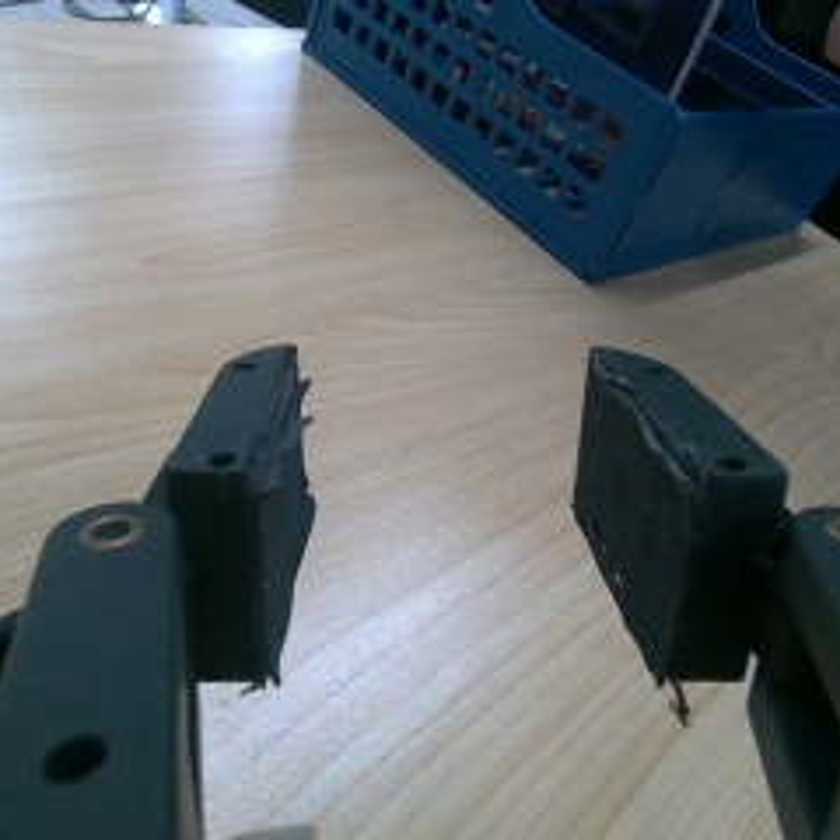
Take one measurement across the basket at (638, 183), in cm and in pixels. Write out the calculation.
Actual size ≈ 10.4 cm
Edge pixels: (595, 50), (595, 281)
Size in the image = 281 − 50 = 231 px
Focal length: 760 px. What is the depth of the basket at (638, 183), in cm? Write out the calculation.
Depth = focal length × actual size / size in the image = 760 × 10.4 / 231 = 34.2 cm
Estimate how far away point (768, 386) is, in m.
0.358
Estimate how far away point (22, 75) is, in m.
0.350
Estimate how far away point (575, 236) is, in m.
0.372
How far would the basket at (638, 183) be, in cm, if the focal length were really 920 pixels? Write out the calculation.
Depth = focal length × actual size / size in the image = 920 × 10.4 / 231 = 41.4 cm
